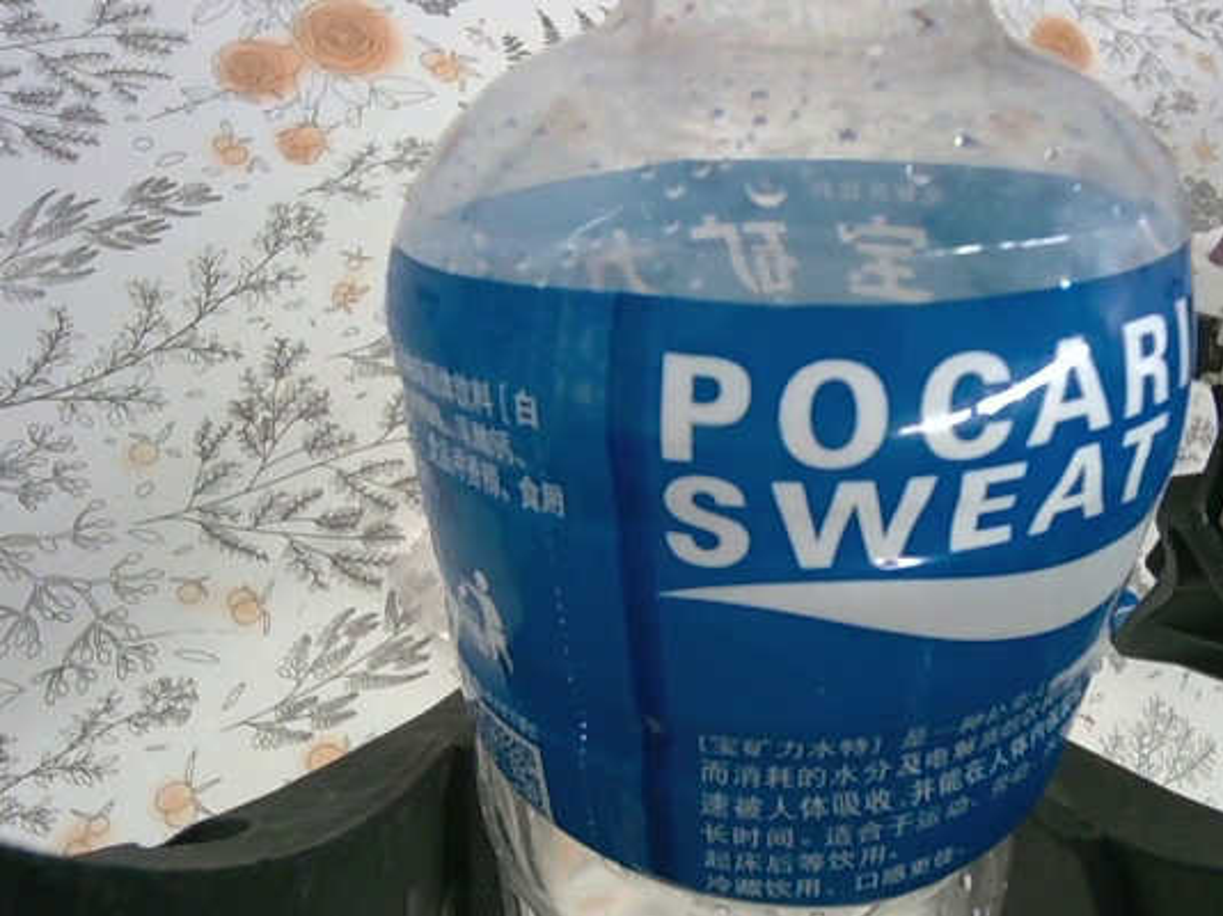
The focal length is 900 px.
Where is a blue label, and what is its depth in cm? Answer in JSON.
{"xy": [786, 562], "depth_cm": 5.1}
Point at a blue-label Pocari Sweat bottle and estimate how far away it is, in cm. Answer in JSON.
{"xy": [791, 298], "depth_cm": 4.8}
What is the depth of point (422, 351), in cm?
5.7
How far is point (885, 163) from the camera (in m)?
0.053
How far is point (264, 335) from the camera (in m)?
0.346
